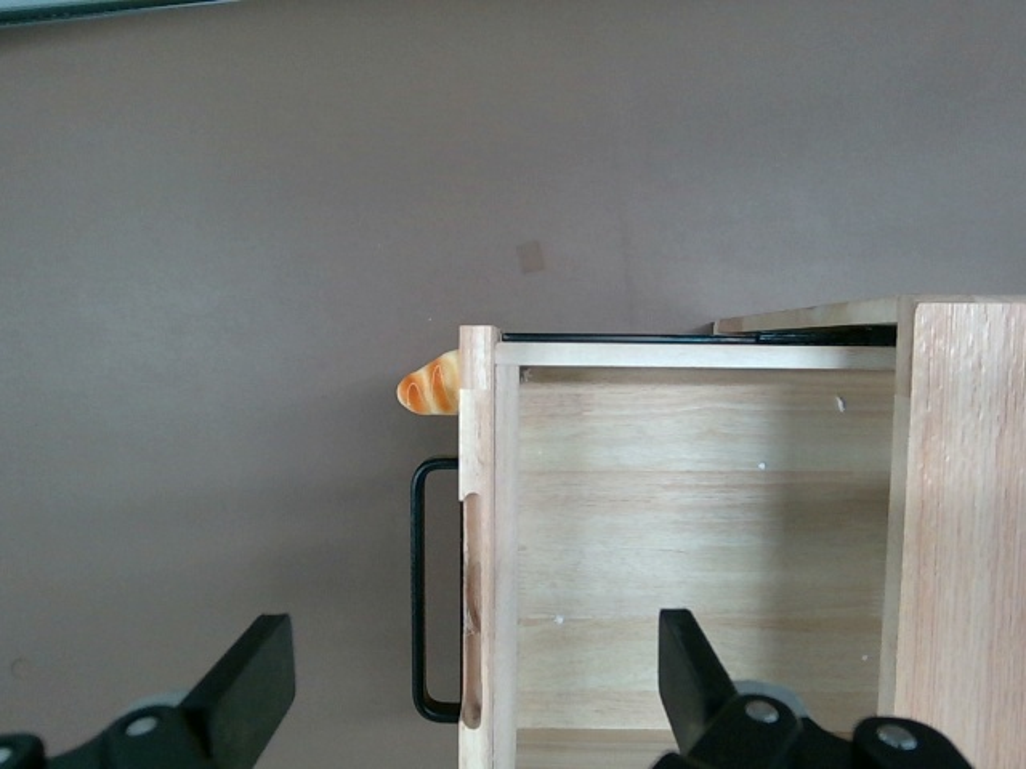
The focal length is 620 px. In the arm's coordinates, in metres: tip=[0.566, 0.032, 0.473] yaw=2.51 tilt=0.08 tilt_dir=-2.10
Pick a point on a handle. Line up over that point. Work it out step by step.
Handle: pixel (440, 712)
Spot straight below the gripper: (496, 466)
Offset right in the picture ≈ -0.040 m
Offset up in the picture ≈ -0.164 m
Picture right, in the arm's axes = (cos(yaw), sin(yaw)) = (cos(2.51), sin(2.51)) = (-0.807, 0.590)
Picture up, in the arm's axes = (-sin(yaw), cos(yaw)) = (-0.590, -0.807)
Move = offset right × picture right + offset up × picture up = -0.040 × (-0.807, 0.590) + (-0.164) × (-0.590, -0.807) = (0.129, 0.109) m
New position = tip + move = (0.566, 0.032) + (0.129, 0.109) = (0.695, 0.141) m
Distance to move = √(0.129² + 0.109²) = 0.169 m
Lined up already (within 0.02 m)? 0.169 ≥ 0.02, so no
